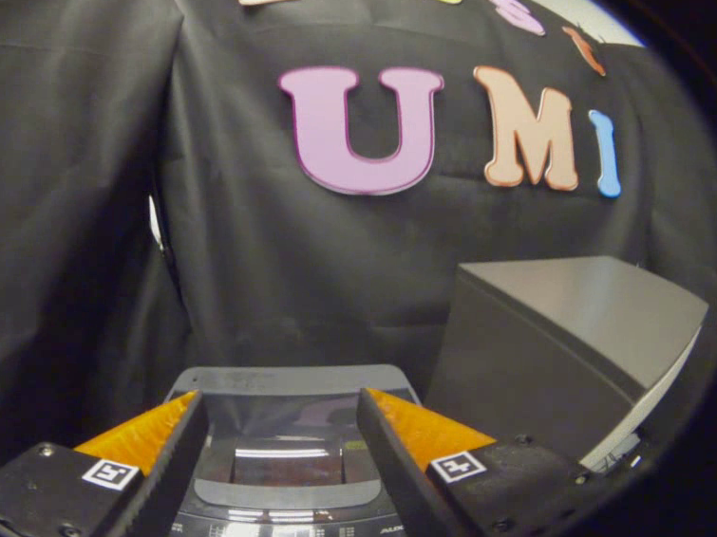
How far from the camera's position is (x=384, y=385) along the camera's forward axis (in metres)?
0.443

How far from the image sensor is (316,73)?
382 mm

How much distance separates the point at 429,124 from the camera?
1.406 feet

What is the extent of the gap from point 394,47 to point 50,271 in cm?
59.4

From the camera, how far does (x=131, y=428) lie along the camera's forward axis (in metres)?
0.080

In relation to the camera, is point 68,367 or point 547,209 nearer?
point 68,367

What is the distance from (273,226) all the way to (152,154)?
23.5 cm

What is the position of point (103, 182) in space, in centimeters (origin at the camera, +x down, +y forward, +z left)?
(-12.7, 27.3, 30.5)

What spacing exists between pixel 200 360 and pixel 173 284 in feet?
0.575

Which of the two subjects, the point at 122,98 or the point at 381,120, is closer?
the point at 122,98

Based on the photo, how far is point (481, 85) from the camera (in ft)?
1.358

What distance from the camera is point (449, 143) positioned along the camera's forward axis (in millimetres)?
446

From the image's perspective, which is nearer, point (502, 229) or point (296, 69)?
point (296, 69)

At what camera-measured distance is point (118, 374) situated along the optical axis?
0.336m

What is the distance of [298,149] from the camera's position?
1.404 ft

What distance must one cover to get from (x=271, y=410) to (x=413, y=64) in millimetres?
646

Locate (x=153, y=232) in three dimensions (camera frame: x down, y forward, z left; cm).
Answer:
(-6.7, 40.8, 31.7)
